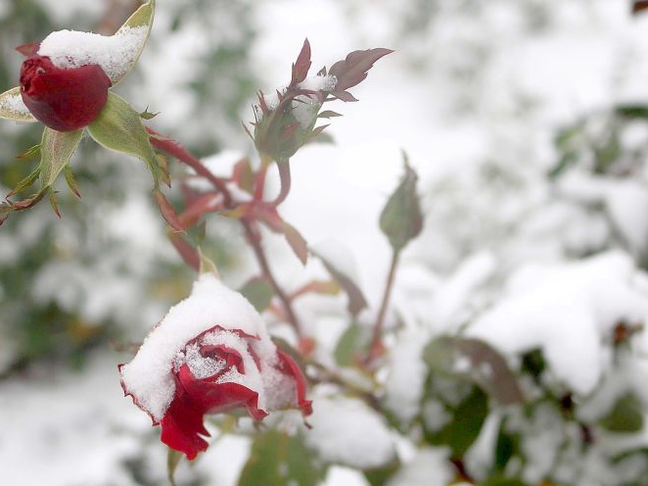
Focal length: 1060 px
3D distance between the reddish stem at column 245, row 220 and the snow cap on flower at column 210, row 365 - 6.5 centimetres.
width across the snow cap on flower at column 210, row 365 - 3.8 centimetres.
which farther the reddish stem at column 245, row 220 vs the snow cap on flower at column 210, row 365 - The reddish stem.
